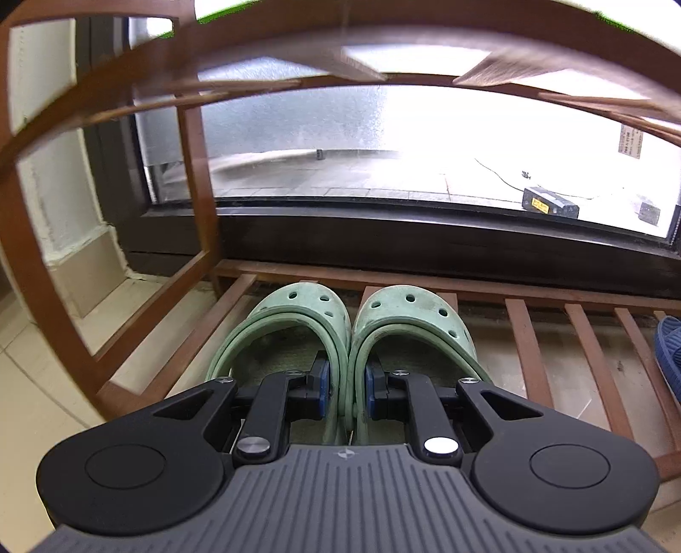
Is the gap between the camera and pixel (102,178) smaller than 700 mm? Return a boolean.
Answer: True
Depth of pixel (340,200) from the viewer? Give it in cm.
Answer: 35.9 cm
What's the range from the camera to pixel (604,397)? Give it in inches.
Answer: 6.9 in
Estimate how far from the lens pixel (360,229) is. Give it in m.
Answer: 0.338 m
